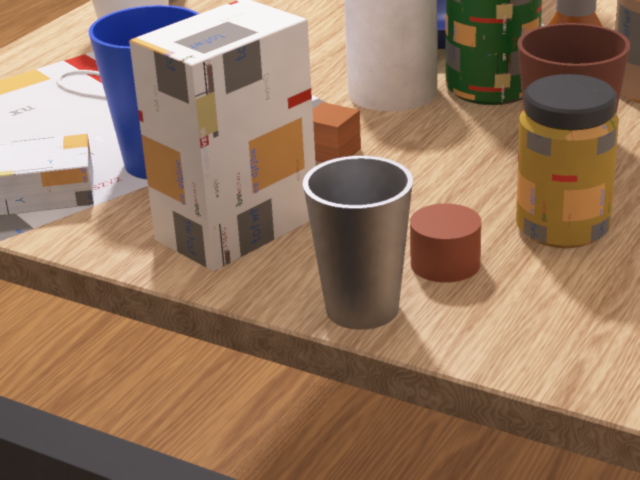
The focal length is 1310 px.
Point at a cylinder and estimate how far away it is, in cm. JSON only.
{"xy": [445, 242], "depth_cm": 85.8}
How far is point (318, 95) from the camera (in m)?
1.142
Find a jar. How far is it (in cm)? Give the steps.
Pixel: (566, 160)
Edges: (564, 247), (570, 74)
Size in the image = sqrt((570 - 564)**2 + (247 - 74)**2) = 173 px
Real size ~ 11.8 cm
Depth = focal length * real size / size in the image = 1310 * 11.8 / 173 = 89.4 cm
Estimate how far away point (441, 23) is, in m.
1.262
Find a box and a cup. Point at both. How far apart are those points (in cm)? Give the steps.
Box: pixel (226, 129), depth ~ 86.1 cm
Cup: pixel (359, 236), depth ~ 78.7 cm
Gap in the image plane ~ 11.0 cm
Depth gap = 86.1 - 78.7 = 7.4 cm
Total distance = sqrt(gap in the image plane**2 + depth gap**2) = sqrt(11.0**2 + 7.4**2) = 13.3 cm
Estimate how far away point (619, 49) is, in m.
0.955
